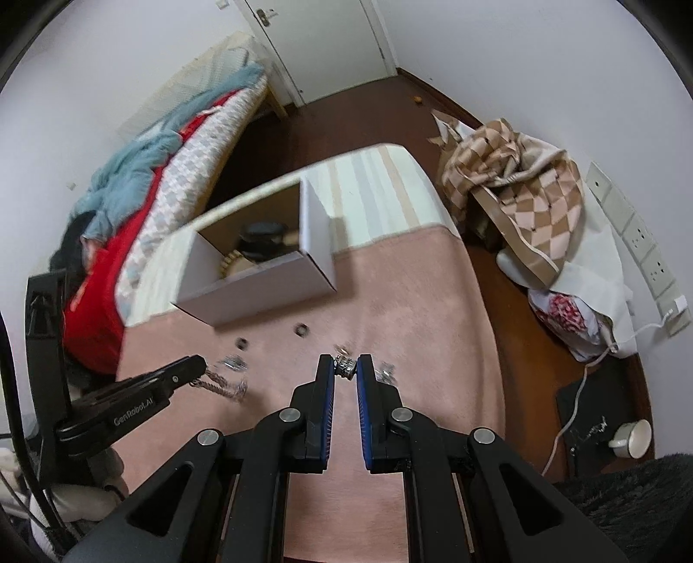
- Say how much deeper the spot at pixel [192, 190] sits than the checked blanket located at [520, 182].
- About 13.2cm.
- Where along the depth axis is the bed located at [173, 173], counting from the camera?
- About 69.7cm.
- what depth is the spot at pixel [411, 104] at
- About 133.1cm.
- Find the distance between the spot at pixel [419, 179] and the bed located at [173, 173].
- About 81.0cm.
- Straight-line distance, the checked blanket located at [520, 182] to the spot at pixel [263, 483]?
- About 75.7cm.
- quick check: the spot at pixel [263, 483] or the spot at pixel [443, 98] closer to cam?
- The spot at pixel [263, 483].
